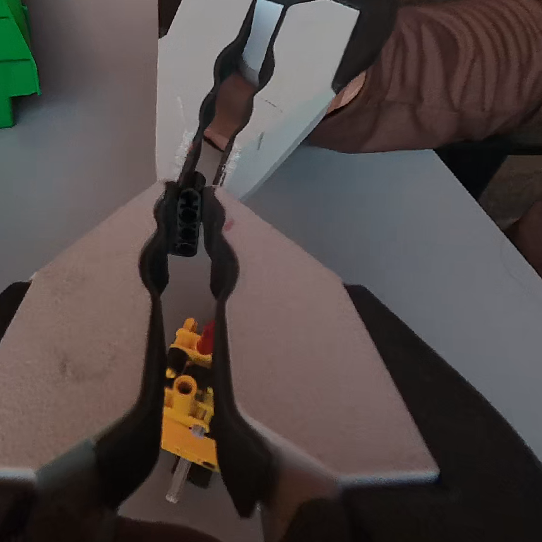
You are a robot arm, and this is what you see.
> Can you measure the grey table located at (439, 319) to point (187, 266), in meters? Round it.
0.13 meters
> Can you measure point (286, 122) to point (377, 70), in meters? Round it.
0.18 meters
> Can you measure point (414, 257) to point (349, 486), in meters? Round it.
0.25 meters
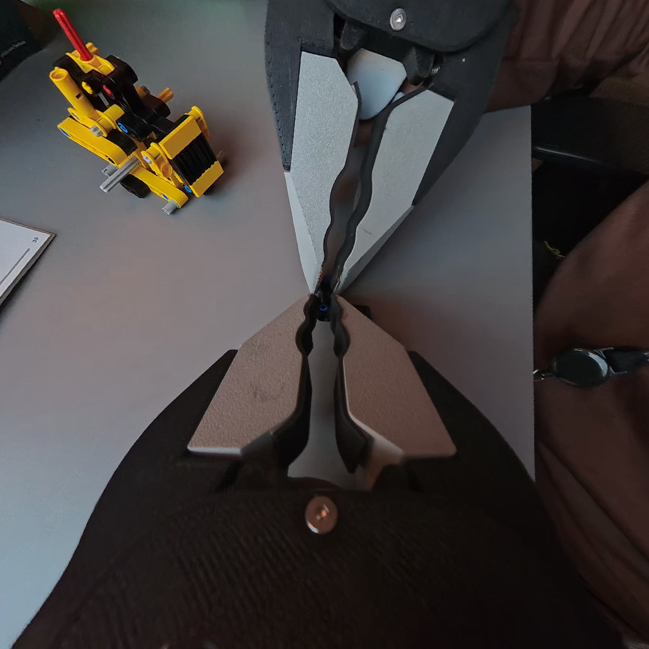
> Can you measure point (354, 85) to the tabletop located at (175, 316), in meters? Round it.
0.14 meters
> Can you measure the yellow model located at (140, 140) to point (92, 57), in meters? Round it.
0.03 meters
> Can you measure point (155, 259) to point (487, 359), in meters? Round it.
0.21 meters
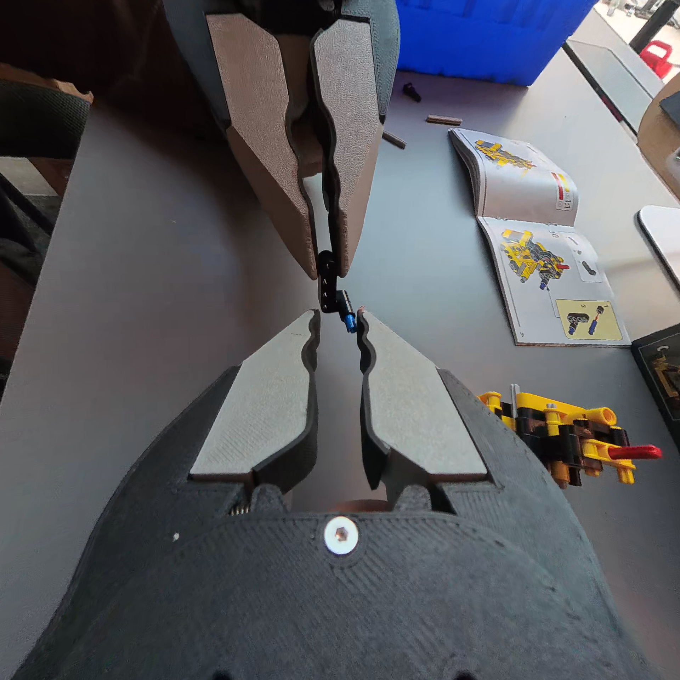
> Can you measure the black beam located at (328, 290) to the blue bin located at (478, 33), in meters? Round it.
0.38 meters
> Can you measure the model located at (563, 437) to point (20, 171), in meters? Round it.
1.61 meters
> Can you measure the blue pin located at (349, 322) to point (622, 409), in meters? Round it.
0.21 meters
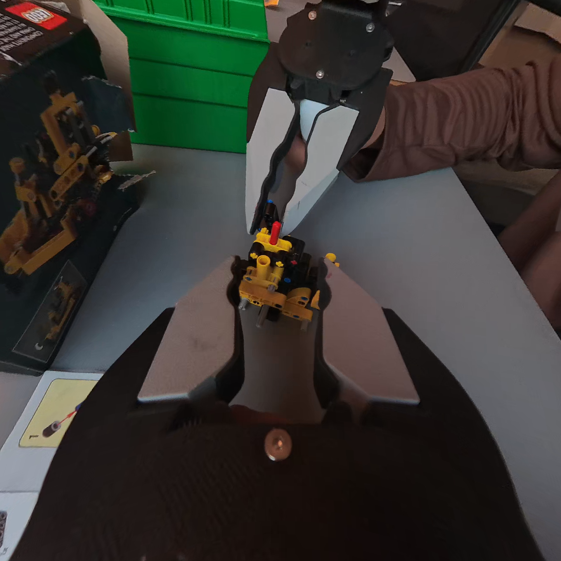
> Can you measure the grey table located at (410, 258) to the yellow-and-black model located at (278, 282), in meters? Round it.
0.15 meters
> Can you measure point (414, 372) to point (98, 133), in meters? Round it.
0.19 meters
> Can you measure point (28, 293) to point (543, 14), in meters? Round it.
6.74 meters
